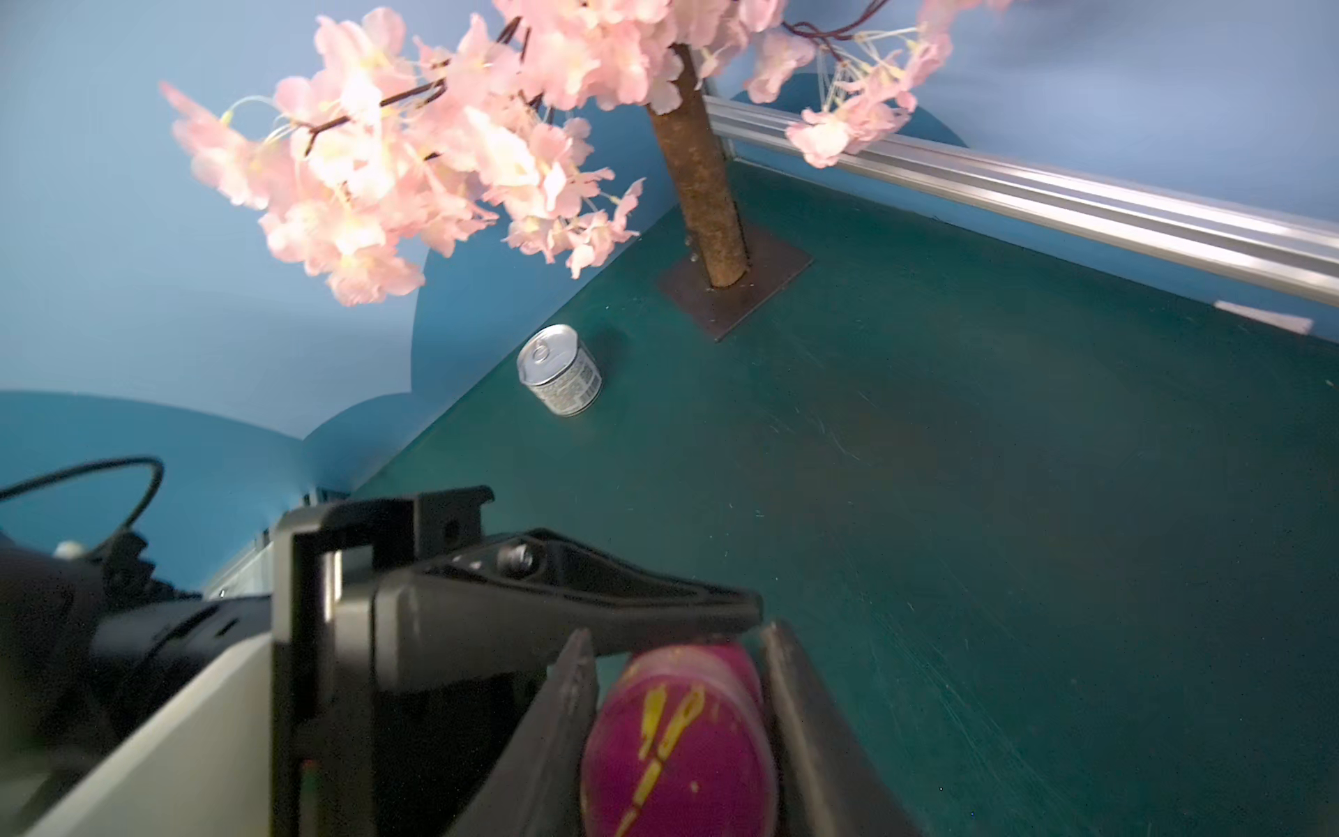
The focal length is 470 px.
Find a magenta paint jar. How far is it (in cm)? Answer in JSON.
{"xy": [678, 747], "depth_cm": 6.1}
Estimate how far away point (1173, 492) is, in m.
0.309
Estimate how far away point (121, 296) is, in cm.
43.3
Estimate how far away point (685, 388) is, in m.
0.497
